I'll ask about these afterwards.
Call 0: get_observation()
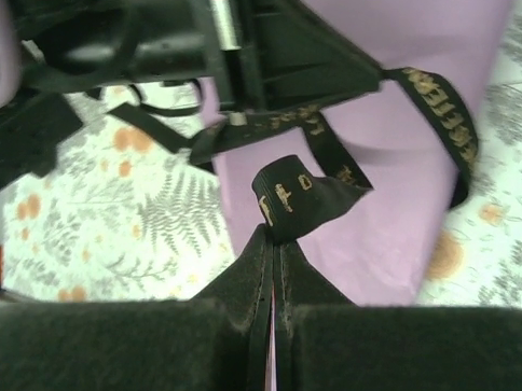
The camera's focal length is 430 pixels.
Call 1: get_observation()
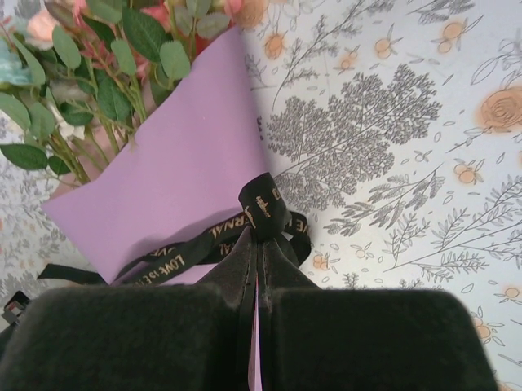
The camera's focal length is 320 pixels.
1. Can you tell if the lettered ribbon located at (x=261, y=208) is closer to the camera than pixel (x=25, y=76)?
Yes.
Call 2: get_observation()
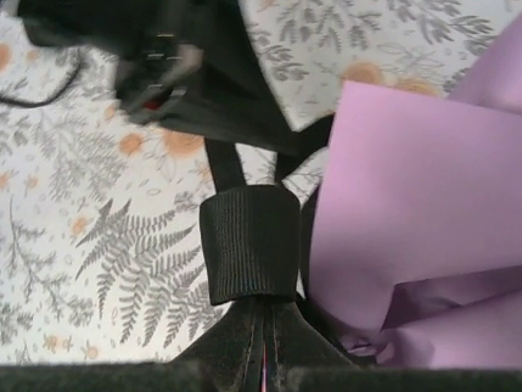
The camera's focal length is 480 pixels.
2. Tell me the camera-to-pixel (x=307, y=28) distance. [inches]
15.3 in.
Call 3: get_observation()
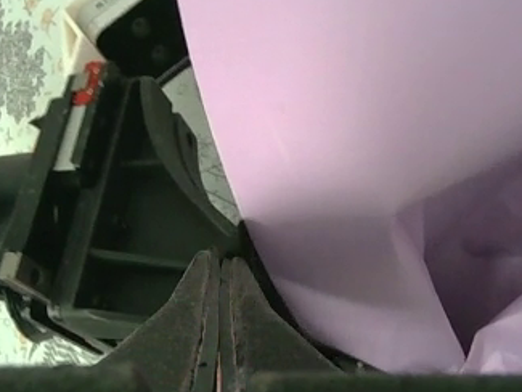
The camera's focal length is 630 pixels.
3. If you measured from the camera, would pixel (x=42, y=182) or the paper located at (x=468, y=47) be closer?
The paper located at (x=468, y=47).
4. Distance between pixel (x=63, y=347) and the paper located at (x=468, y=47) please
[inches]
12.8 in.
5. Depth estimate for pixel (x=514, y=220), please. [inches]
8.3 in.
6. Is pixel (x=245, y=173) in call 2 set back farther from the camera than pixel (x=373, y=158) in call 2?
Yes.
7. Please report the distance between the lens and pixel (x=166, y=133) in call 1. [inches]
11.9 in.
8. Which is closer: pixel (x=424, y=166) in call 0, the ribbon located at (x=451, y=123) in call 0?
The ribbon located at (x=451, y=123) in call 0.
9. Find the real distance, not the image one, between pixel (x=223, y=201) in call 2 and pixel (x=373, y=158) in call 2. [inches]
3.5 in.
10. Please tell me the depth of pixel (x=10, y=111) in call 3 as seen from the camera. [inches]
17.9 in.
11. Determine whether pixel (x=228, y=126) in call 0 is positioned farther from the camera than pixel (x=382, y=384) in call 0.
Yes.
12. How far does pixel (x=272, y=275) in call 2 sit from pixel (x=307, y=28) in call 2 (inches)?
12.4 in.
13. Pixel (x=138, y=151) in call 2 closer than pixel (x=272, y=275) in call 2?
No.
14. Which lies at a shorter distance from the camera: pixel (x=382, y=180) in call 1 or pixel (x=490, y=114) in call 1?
Pixel (x=490, y=114) in call 1.
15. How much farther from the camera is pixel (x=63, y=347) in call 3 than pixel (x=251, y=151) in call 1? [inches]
4.0 in.
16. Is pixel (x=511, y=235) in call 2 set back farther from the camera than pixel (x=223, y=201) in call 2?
Yes.
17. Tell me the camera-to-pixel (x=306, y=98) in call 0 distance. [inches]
10.8 in.
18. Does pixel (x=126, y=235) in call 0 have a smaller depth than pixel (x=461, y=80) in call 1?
No.
